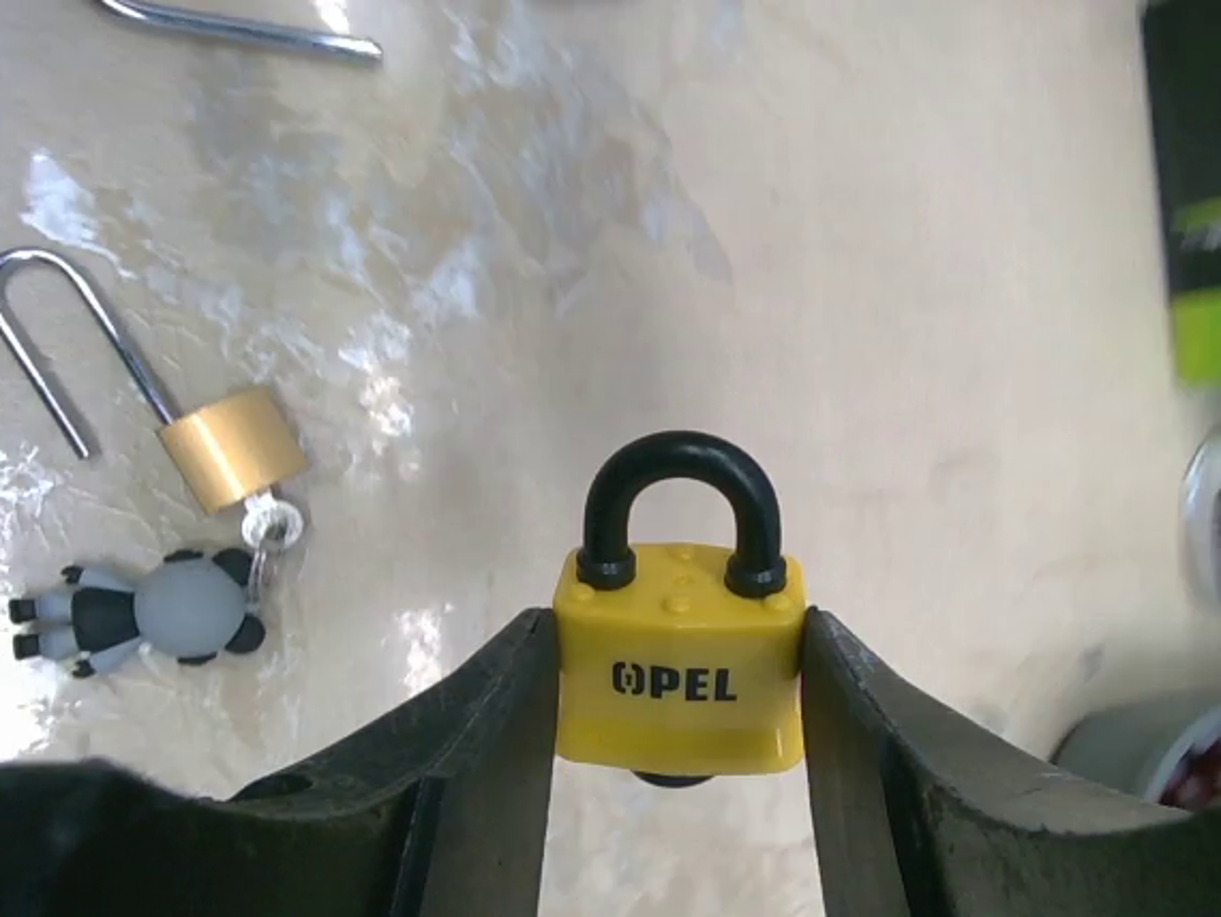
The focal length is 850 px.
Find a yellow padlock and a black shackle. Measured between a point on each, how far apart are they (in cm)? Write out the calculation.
Yellow padlock: pixel (680, 633), depth ≈ 13.9 cm
Black shackle: pixel (665, 455), depth ≈ 13.3 cm
Difference in the image plane ≈ 2.9 cm
Depth difference = 13.9 - 13.3 = 0.6 cm
Distance = sqrt(difference in the image plane^2 + depth difference^2) = sqrt(2.9^2 + 0.6^2) = 3.0 cm
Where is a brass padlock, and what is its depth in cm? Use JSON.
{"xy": [232, 448], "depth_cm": 22.5}
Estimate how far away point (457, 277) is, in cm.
26.0
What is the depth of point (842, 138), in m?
0.32
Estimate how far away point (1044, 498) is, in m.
0.39
